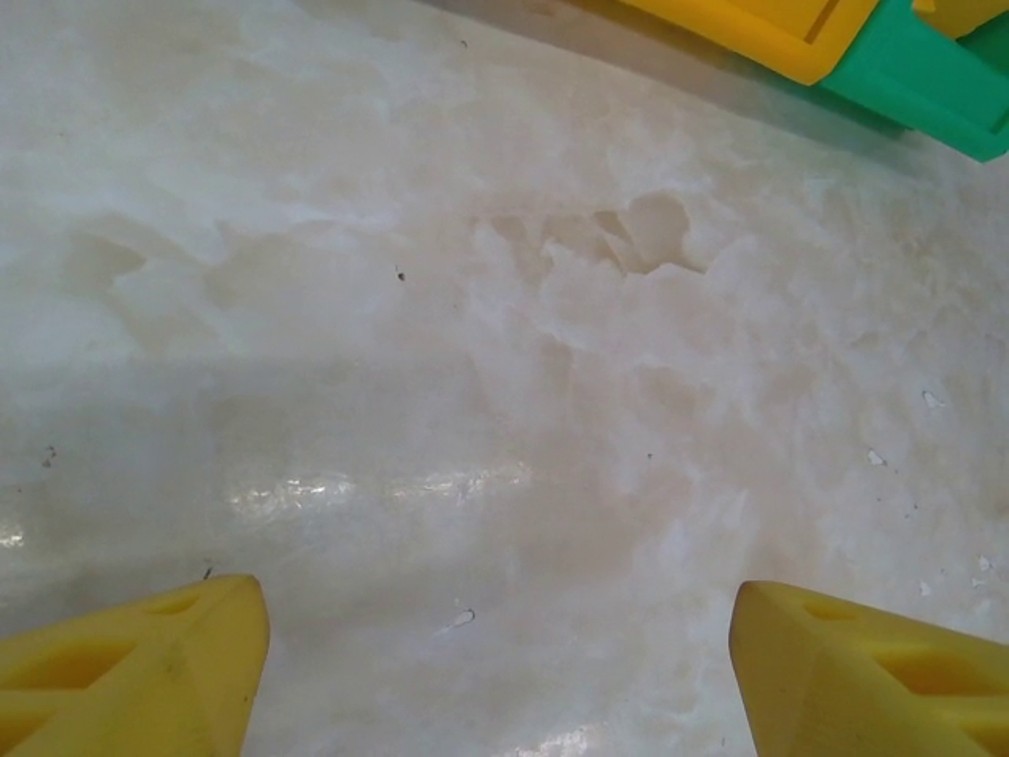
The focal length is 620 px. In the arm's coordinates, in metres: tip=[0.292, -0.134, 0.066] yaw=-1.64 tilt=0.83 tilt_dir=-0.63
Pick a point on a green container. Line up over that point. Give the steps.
Green container: pixel (943, 87)
Where the gripper would land: (378, 582)
Gap right in the image ~ 0.198 m
Gap up in the image ~ 0.175 m
Image right, in the arm's axes = (cos(yaw), sin(yaw)) = (cos(-1.64), sin(-1.64)) = (-0.069, -0.998)
Image up, in the arm's axes = (-sin(yaw), cos(yaw)) = (0.998, -0.069)
Move = gap right * image right + gap up * image up = 0.198 * (-0.069, -0.998) + 0.175 * (0.998, -0.069) = (0.161, -0.210) m
Target = tip + move = (0.292, -0.134) + (0.161, -0.210) = (0.453, -0.344) m
Length of the move = sqrt(0.161**2 + (-0.210)**2) = 0.265 m
Lined up before moving (within 0.02 m)? 0.265 >= 0.02, so no
